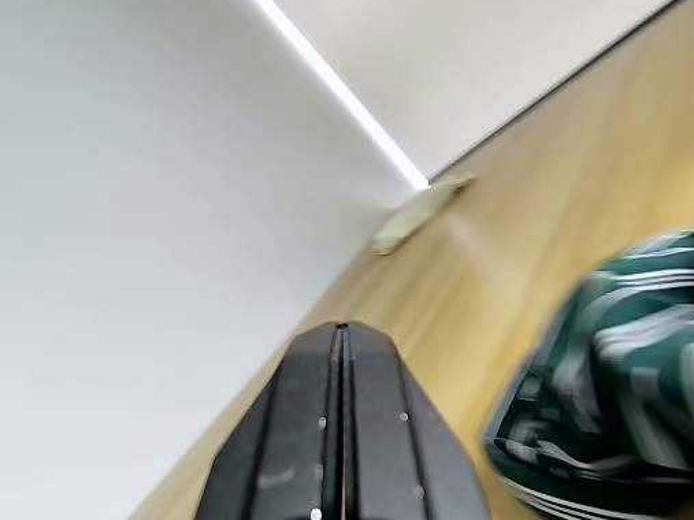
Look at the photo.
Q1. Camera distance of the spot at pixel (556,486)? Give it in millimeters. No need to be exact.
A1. 174 millimetres

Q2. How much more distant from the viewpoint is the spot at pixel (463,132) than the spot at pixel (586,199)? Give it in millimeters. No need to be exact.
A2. 543 millimetres

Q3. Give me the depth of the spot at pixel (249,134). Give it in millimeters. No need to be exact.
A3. 863 millimetres

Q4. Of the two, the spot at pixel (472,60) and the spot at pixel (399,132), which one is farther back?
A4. The spot at pixel (399,132)

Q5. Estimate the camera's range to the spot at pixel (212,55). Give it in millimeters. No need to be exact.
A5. 864 millimetres

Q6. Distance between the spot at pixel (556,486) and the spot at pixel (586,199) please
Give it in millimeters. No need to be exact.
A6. 298 millimetres

